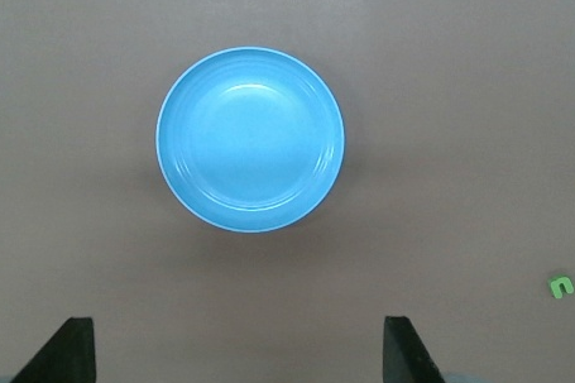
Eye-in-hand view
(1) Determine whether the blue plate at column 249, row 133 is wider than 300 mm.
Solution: no
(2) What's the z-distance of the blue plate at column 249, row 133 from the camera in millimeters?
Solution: 531 mm
